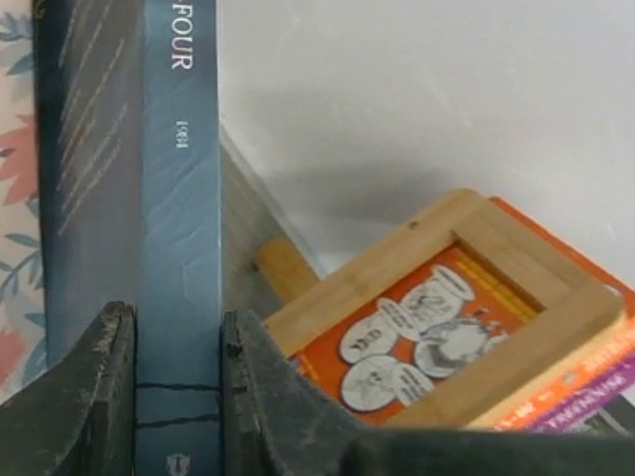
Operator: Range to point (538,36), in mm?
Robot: 428 mm
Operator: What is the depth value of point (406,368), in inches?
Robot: 17.1 in
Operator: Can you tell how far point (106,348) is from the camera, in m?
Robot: 0.110 m
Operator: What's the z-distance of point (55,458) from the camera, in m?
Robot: 0.070 m
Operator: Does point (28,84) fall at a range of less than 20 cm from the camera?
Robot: no
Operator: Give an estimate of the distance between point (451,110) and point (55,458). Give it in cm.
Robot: 44.1 cm
